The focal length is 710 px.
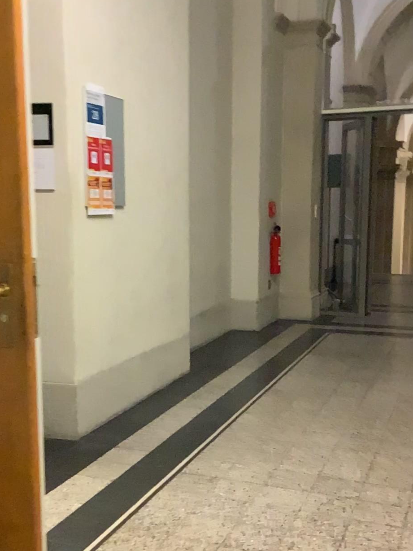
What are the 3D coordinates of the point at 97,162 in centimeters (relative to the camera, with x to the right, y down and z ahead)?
(-59, -61, 386)

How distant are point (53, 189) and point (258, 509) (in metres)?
1.78

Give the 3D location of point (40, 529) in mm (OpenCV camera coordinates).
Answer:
(-516, 787, 2164)

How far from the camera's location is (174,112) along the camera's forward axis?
16.0 ft

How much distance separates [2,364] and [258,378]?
3164 mm

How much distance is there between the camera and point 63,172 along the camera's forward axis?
3542 millimetres

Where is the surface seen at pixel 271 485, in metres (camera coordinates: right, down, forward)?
(0.29, 0.93, 3.15)

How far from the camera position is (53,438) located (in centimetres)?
363

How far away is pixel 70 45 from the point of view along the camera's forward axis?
356 cm

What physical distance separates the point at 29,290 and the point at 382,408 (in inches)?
115

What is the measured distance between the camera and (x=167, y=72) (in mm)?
4735

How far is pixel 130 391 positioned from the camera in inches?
174

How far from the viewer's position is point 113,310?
4.13 metres

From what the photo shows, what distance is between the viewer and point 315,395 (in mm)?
4616

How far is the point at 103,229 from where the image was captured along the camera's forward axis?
397 cm

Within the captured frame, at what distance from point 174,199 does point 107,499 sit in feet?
8.11
